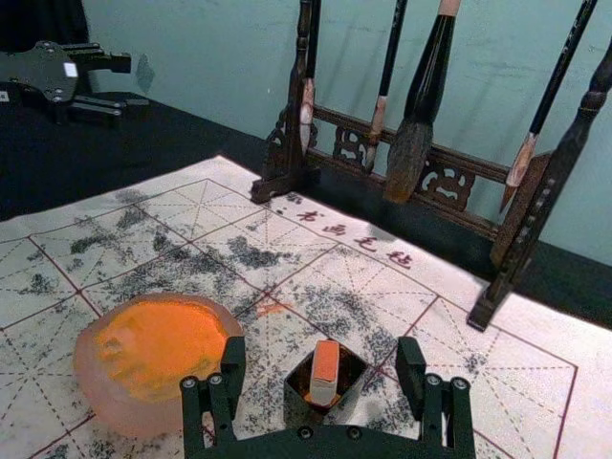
Prompt: Find the distance between the spot at pixel (430,267) and the camera. Answer in centimeters.
Response: 33.9 cm

Prompt: Estimate how far from the lens the spot at pixel (255,394) is. Answer in centimeters.
Response: 22.2 cm

Prompt: Find the depth of the spot at pixel (152,176). Answer in centimeters.
Response: 45.4 cm

Prompt: Which of the spot at pixel (335,47) and the spot at pixel (129,219) is the camera farther from?
Response: The spot at pixel (335,47)

Prompt: Need to know the nearer one: the spot at pixel (491,242) or the spot at pixel (60,248).
Response: The spot at pixel (60,248)

Prompt: The spot at pixel (335,47) to the spot at pixel (60,248), how far (centimeters)?
Response: 38.0 cm

